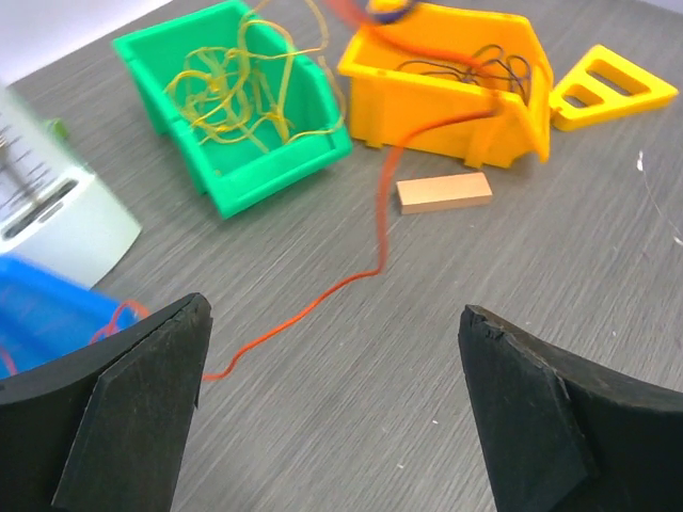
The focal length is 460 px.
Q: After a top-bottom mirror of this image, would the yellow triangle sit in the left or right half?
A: right
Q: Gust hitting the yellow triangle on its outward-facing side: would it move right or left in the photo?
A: left
